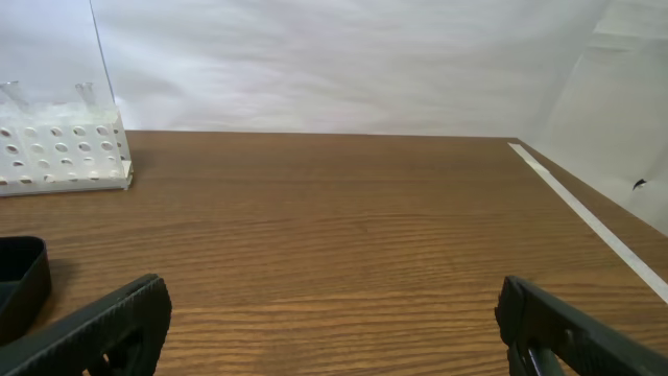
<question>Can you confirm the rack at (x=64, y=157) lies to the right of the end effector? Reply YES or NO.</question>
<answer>NO</answer>
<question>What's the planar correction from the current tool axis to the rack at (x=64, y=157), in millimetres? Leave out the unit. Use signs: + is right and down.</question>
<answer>[-317, 78]</answer>
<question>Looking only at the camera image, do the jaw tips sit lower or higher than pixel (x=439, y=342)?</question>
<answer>higher</answer>
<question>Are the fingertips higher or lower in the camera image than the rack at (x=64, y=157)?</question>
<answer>lower</answer>
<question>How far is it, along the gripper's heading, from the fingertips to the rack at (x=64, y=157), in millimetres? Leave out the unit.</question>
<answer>285</answer>
